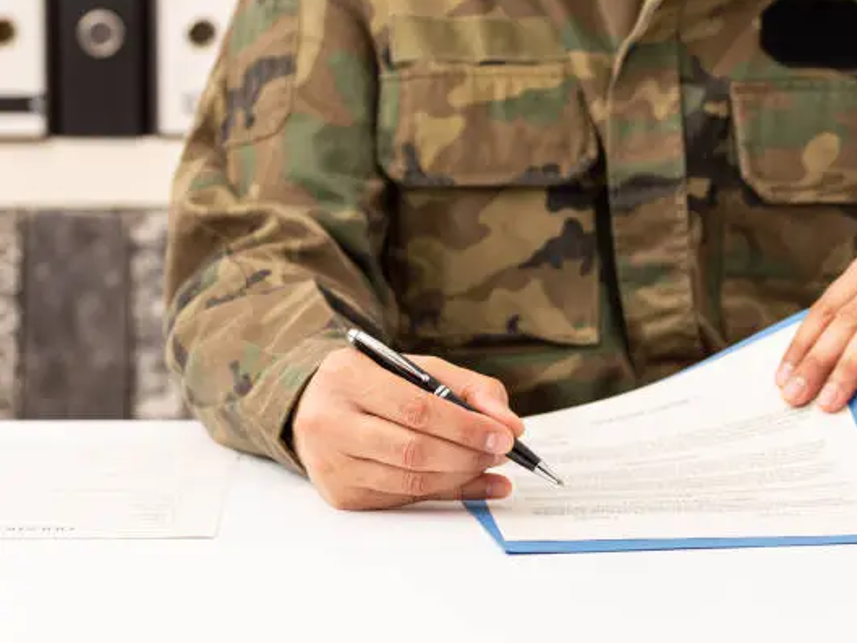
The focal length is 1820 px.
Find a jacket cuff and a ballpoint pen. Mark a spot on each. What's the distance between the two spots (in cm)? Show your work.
Jacket cuff: pixel (287, 397), depth ~ 95.9 cm
Ballpoint pen: pixel (441, 392), depth ~ 89.6 cm
Offset across the image ~ 8.3 cm
Depth offset = 95.9 - 89.6 = 6.3 cm
Total distance = sqrt(offset across the image**2 + depth offset**2) = sqrt(8.3**2 + 6.3**2) = 10.4 cm
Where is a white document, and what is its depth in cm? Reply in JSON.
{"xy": [700, 462], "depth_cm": 93.8}
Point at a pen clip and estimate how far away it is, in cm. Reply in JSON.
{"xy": [389, 355], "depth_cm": 90.9}
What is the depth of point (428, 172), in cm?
119.5
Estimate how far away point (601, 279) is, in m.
1.209
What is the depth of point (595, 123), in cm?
119.4
